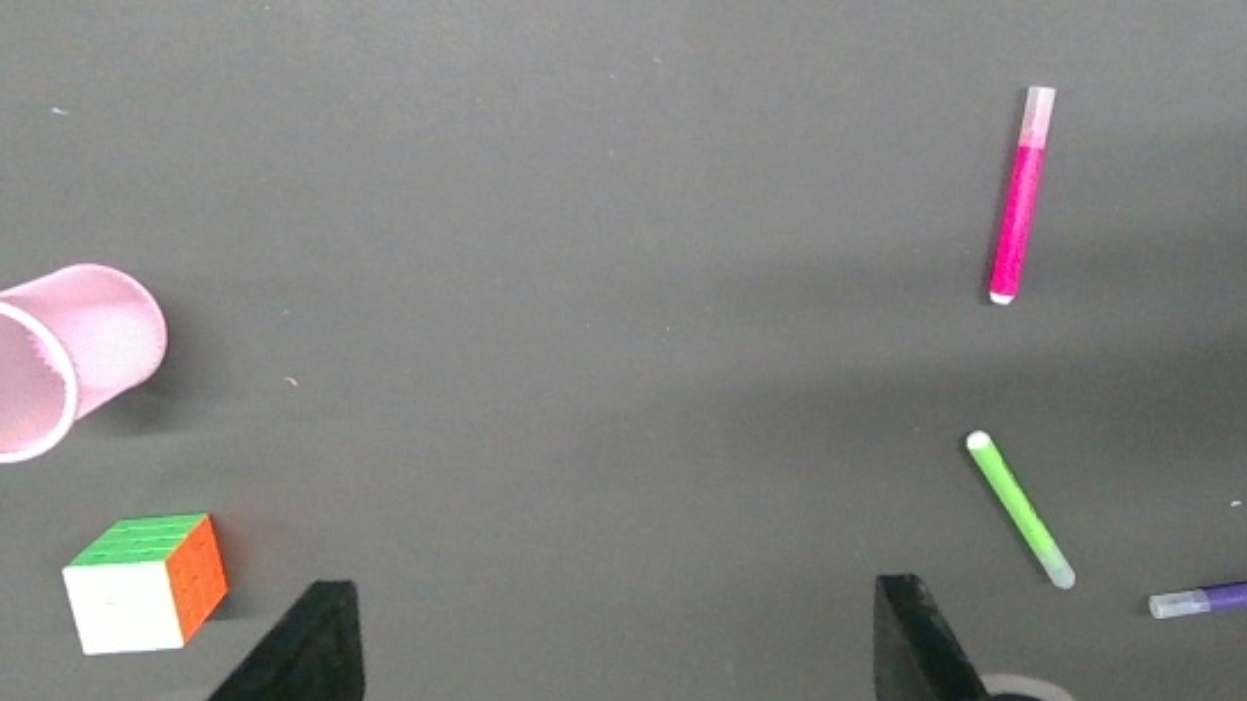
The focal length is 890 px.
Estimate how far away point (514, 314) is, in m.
0.552
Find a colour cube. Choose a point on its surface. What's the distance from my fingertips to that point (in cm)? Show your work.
Where the fingertips would meet: at (620, 636), depth ≈ 16.4 cm
Colour cube: at (145, 580), depth ≈ 52.7 cm
Ahead = object depth − fingertip depth = 52.7 − 16.4 = 36.3 cm
Right of the fingertips ≈ -30.7 cm
Down from the fingertips ≈ 10.6 cm
Total distance = √(ahead² + right² + down²) = √(36.3² + (-30.7)² + 10.6²) = 48.7 cm
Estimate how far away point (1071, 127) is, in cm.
53.0
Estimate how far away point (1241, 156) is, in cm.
53.7
